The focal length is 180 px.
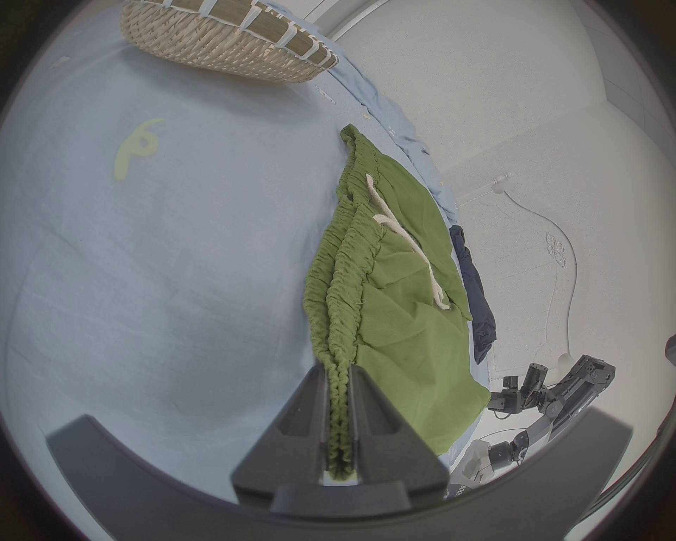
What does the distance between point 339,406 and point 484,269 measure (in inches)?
49.16

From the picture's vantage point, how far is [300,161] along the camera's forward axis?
0.14m

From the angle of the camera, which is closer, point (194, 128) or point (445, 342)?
point (194, 128)

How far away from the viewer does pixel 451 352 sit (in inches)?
7.29

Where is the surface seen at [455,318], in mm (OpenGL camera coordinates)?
(196, -79, -265)

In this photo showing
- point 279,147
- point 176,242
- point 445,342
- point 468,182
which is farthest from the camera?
point 468,182

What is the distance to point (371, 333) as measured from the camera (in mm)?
108

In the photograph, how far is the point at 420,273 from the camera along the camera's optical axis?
0.16m

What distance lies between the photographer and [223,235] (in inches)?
3.33

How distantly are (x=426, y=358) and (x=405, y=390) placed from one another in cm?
3.1

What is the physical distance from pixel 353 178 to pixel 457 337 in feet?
0.75

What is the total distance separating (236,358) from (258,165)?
122 millimetres

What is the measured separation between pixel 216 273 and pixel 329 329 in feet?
0.21

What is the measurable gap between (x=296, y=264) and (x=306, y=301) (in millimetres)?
24

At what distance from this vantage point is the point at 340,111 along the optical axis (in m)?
0.28

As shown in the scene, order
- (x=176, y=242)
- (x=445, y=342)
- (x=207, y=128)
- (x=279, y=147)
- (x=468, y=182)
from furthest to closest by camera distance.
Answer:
(x=468, y=182) > (x=445, y=342) > (x=279, y=147) > (x=207, y=128) > (x=176, y=242)

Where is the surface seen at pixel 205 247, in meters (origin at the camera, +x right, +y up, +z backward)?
(-0.064, 0.012, -0.077)

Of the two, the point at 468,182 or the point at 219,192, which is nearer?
the point at 219,192

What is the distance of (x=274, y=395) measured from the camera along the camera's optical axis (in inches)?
3.04

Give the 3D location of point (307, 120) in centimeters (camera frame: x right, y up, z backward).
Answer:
(-3.6, 18.0, -17.9)

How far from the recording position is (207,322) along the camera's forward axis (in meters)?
0.07

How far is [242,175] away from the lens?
101 mm
